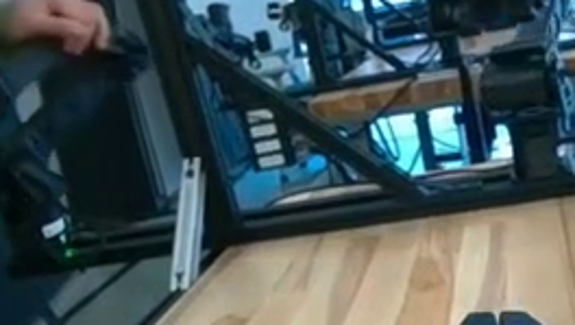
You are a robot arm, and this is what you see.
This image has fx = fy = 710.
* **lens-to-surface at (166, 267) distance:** 83.1 cm.
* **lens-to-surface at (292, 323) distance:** 58.4 cm.
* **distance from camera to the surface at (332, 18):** 218.7 cm.
